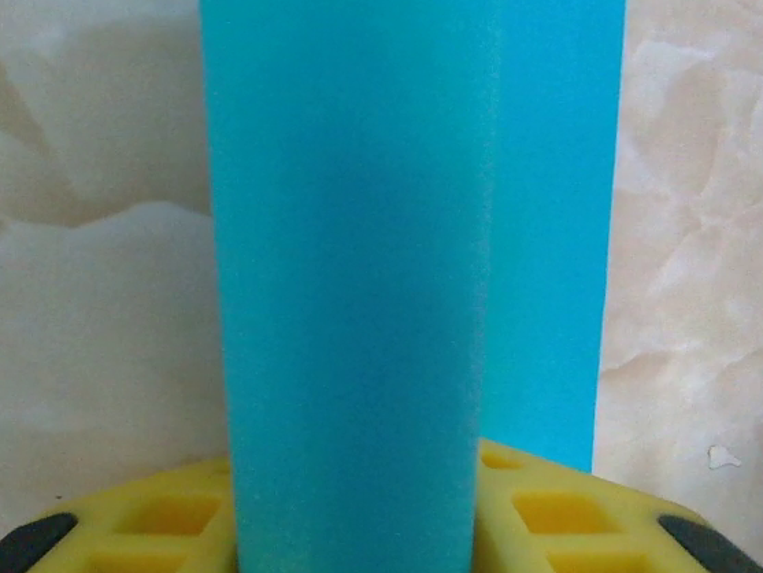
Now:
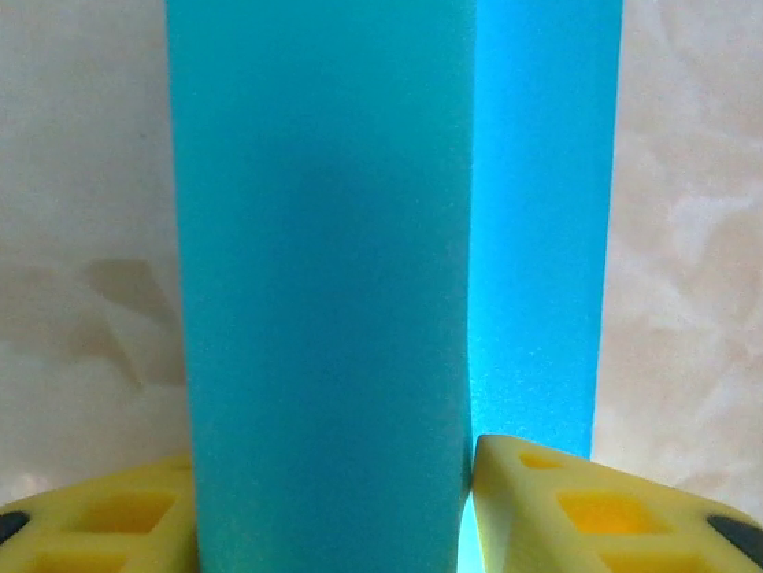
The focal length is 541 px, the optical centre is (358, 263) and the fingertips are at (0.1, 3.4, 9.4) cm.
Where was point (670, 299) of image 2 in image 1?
[629, 161]
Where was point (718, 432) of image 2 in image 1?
[671, 307]
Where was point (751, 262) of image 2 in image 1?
[710, 122]
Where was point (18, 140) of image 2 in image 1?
out of view
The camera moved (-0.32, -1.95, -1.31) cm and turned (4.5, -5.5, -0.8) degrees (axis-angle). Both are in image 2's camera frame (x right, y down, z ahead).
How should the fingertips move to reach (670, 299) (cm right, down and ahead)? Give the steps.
In image 1: (629, 161)
Lens distortion: small
Corrected for the turn = (629, 161) rotated by (-4.5, 5.5, 0.8) degrees = (695, 204)
Disparity in y = 204 - 299 = -95 px
Pixels from centre = 204 - 263 = -59 px
Depth = (focal length × move down - pixels from centre × move ahead) / disparity = (541 × (-1.95) - (-59) × (-1.31)) / (-95) = (-1054.95 - 77.29) / (-95) = -1132.24 / (-95) = 11.9 cm
Right of the camera = (x - centre x) × depth / focal length = (670 - 358) × 11.9 / 541 = 6.9 cm
Down from the camera = (y - centre y) × depth / focal length = (299 - 263) × 11.9 / 541 = 0.8 cm
From the fingertips = (right, down, depth) - fingertips = (6.9, 0.8, 11.9) - (0.1, 3.4, 9.4) = (6.8, -2.6, 2.5) cm
Between the fingers? no
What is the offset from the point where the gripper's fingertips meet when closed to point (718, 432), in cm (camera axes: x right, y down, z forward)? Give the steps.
In image 1: (671, 307)
Lens distortion: small
Corrected for the turn = (671, 307) rotated by (-4.5, 5.5, 0.8) degrees = (747, 360)
Disparity in y = 360 - 432 = -72 px
Pixels from centre = 360 - 263 = 97 px
Depth = (focal length × move down - pixels from centre × move ahead) / disparity = (541 × (-1.95) - 97 × (-1.31)) / (-72) = (-1054.95 - (-127.07)) / (-72) = -927.88 / (-72) = 12.9 cm
Right of the camera ≈ 8.8 cm
Down from the camera ≈ 4.1 cm
From the fingertips = (right, down, depth) - fingertips = (8.8, 4.1, 12.9) - (0.1, 3.4, 9.4) = (8.7, 0.7, 3.5) cm
Between the fingers? no
